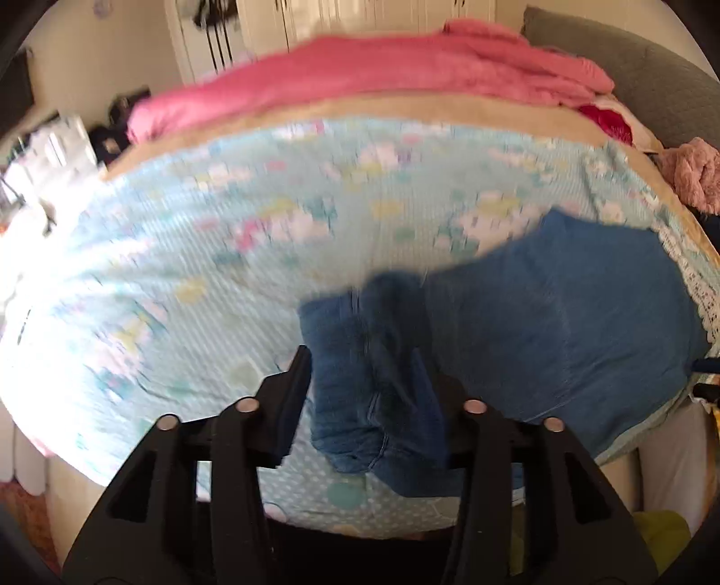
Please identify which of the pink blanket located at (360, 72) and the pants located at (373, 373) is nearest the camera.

the pants

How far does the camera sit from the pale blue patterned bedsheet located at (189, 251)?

10.5 in

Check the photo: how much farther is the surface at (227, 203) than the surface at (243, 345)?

4.8 in

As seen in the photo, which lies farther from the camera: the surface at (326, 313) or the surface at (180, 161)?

the surface at (180, 161)

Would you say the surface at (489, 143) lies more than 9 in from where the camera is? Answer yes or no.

yes

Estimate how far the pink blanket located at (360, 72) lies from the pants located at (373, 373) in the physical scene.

29.2 in

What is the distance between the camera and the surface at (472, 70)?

23.9 in

